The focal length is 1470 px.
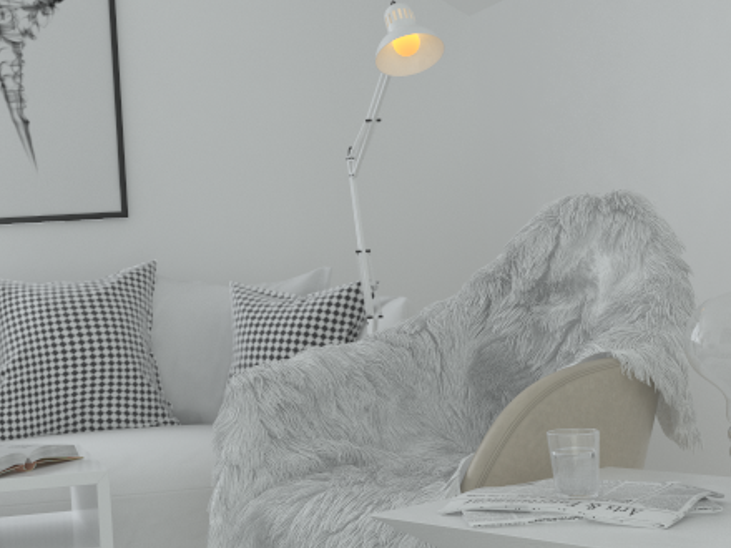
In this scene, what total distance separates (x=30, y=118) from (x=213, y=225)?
0.65 meters

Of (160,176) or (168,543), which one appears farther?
(160,176)

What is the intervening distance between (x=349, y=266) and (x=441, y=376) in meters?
1.72

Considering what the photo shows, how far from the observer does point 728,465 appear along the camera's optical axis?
3.53 metres

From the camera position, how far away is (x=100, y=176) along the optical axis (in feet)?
14.4

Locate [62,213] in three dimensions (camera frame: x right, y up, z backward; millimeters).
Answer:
(-908, 180, -4356)

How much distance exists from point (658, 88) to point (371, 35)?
124 centimetres

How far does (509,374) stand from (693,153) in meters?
0.95

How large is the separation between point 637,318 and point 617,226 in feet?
0.90

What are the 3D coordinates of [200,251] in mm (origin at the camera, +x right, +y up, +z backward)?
(-505, 68, -4494)

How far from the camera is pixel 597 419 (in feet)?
7.95

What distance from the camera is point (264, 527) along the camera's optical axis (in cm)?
255

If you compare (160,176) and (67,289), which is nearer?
(67,289)

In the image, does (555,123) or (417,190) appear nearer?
(555,123)

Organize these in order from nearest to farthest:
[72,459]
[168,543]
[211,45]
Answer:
[72,459]
[168,543]
[211,45]

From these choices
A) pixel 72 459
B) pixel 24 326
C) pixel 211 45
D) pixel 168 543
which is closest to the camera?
pixel 72 459

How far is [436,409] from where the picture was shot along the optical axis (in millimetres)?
2917

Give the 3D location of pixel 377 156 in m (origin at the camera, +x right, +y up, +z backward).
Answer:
(0.04, 0.37, -4.68)

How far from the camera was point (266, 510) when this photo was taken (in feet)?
8.42

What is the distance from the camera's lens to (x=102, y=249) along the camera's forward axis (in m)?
4.40

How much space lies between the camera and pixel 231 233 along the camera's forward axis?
4.53 meters

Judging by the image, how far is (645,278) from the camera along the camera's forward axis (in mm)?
2758

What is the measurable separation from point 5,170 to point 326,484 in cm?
212
